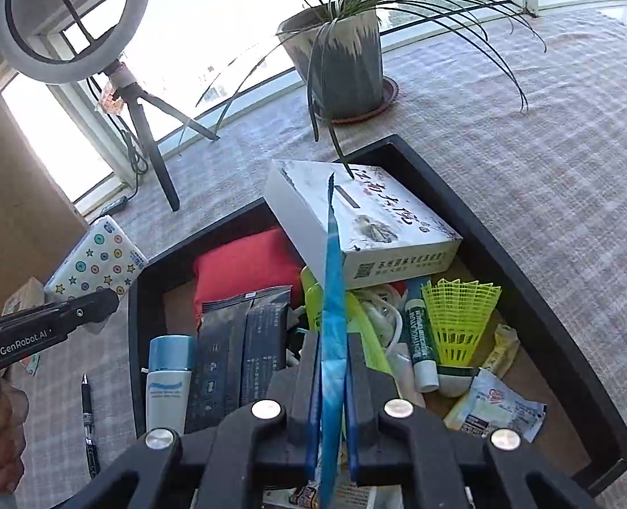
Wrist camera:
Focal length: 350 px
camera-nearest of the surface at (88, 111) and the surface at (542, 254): surface at (542, 254)
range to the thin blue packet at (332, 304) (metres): 0.122
